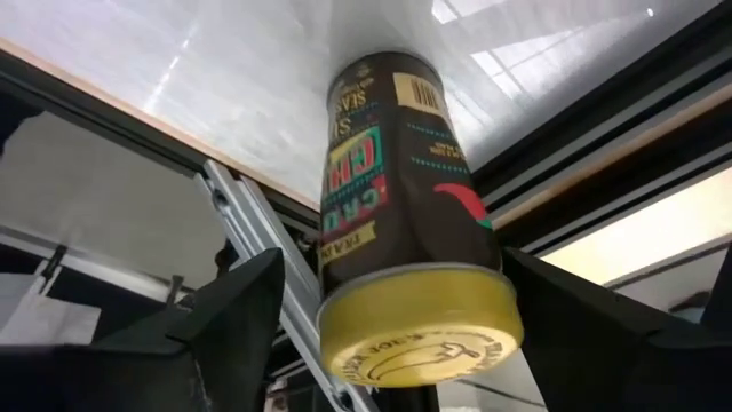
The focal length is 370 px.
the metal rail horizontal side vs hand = left
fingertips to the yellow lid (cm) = 3
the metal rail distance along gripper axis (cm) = 8
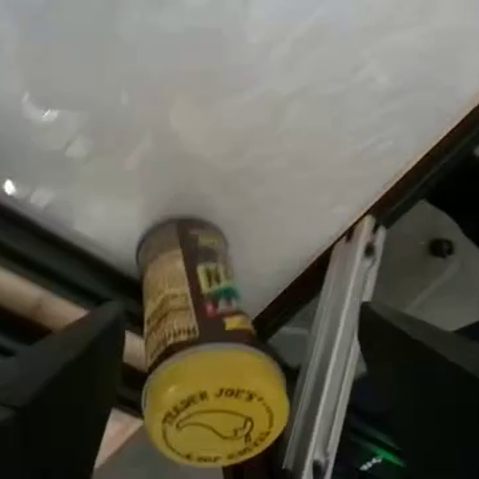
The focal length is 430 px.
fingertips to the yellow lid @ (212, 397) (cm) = 4
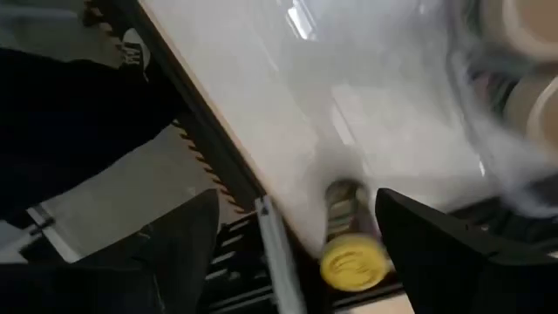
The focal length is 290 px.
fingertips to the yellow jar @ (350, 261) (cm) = 13
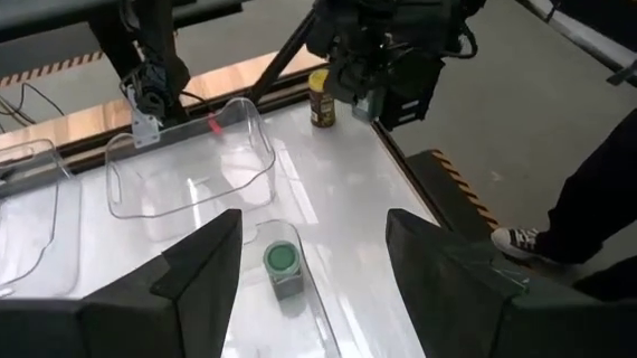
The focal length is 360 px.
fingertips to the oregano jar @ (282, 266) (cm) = 35
